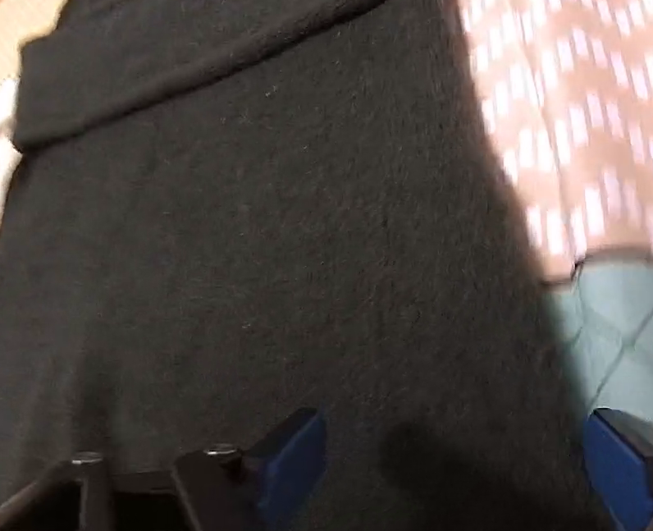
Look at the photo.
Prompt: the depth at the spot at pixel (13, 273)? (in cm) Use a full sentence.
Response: The spot at pixel (13, 273) lies at roughly 37.7 centimeters from the camera.

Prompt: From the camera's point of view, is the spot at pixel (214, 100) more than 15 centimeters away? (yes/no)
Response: yes

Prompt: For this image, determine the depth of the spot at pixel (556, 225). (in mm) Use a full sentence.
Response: Along the camera's viewing axis, the spot at pixel (556, 225) is 192 millimeters out.

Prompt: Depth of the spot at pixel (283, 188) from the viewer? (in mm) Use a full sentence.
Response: The estimated depth of the spot at pixel (283, 188) from the camera is 269 millimeters.

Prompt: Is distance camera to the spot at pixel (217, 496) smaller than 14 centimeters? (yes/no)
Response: yes

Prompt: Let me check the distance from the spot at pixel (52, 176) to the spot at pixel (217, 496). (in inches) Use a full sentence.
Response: The Euclidean distance from the spot at pixel (52, 176) to the spot at pixel (217, 496) measures 15.3 inches.

